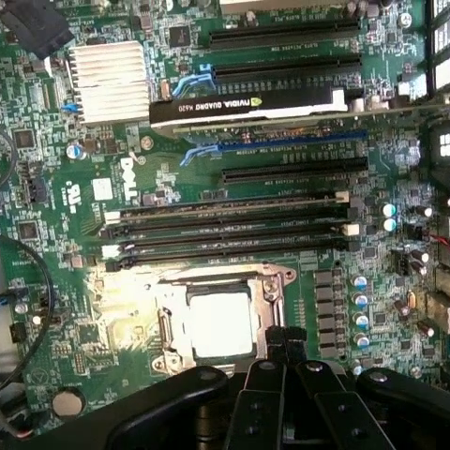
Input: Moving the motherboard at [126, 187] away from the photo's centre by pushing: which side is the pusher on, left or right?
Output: right
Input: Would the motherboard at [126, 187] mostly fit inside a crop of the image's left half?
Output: yes
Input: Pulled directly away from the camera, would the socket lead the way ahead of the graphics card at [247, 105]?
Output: yes
